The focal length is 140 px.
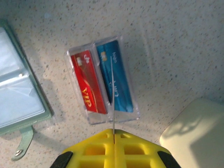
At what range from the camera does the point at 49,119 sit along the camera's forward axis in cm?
22.7

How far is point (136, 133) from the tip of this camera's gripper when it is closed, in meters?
0.164

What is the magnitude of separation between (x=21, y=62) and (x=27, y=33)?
4.3 cm

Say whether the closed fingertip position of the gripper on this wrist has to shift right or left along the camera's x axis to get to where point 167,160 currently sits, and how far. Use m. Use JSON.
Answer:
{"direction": "right", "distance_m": 0.021}

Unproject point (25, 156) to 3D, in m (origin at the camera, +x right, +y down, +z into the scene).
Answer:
(-0.153, 0.124, 0.238)

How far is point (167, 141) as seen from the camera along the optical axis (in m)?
0.226

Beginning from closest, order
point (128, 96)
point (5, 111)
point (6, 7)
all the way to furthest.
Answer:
point (128, 96)
point (6, 7)
point (5, 111)

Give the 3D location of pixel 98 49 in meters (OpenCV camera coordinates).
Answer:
(-0.018, -0.045, 0.170)

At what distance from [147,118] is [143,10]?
0.174m

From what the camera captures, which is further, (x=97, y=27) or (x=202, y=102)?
(x=202, y=102)

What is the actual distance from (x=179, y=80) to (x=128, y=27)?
12.0cm

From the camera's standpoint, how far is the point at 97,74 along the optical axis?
0.165 meters

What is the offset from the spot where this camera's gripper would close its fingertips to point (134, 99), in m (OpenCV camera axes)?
(0.025, -0.017, 0.074)

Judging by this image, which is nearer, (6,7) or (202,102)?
(6,7)

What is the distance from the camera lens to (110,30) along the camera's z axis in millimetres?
205

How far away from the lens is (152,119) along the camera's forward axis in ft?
0.786

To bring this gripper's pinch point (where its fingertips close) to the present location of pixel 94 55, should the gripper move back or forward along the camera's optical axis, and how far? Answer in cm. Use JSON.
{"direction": "forward", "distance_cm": 6.4}

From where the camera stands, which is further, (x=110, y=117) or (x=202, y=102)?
(x=202, y=102)

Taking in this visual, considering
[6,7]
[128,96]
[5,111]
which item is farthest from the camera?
[5,111]

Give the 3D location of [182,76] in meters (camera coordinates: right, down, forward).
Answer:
(0.117, -0.014, 0.227)

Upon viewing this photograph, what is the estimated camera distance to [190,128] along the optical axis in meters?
0.202

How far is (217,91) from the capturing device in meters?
0.236

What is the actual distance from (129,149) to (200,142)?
15.4 cm

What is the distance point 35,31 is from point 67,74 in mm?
76

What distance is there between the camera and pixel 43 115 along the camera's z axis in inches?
8.61

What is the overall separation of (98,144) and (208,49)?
0.238m

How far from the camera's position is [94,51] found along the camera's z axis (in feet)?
0.508
